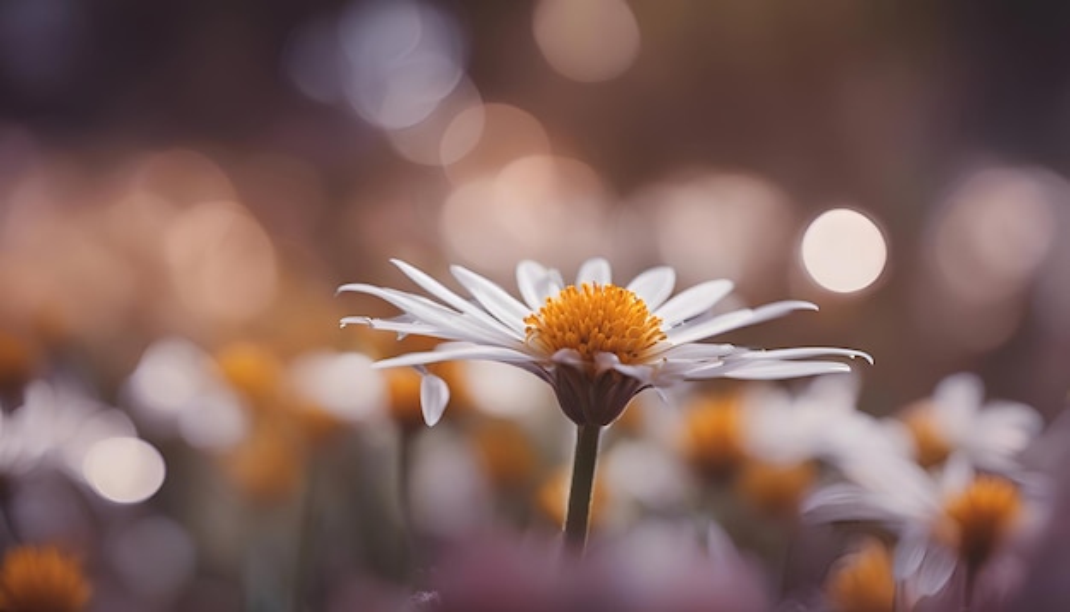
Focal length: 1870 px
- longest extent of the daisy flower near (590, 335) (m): 0.05
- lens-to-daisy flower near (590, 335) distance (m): 0.17
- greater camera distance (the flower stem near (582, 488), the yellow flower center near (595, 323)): yellow flower center
